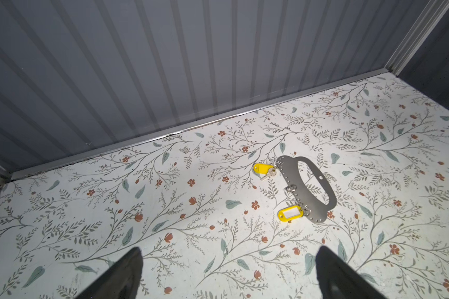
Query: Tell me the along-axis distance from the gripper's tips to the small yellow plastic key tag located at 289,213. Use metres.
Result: 0.194 m.
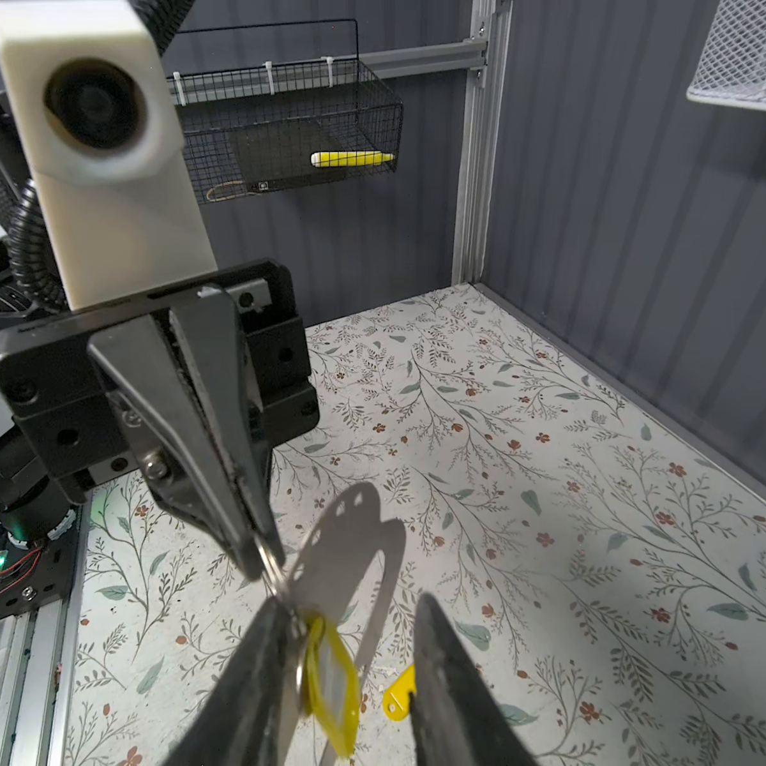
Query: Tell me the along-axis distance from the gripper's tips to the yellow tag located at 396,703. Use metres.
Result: 0.139 m.
